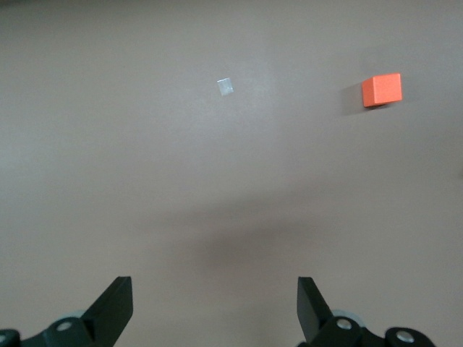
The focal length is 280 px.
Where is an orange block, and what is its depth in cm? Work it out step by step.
Location: (381, 90)
Edge pixels: (380, 75), (384, 104)
Size in pixels = √((384 - 380)² + (104 - 75)²) = 29 px
Real size ≈ 5.1 cm
Distance from the camera = focal length · real size / size in pixels = 280 · 5.1 / 29 = 49.2 cm
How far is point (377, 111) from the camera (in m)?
0.546
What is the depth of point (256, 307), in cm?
60.0
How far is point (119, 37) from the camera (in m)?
0.534
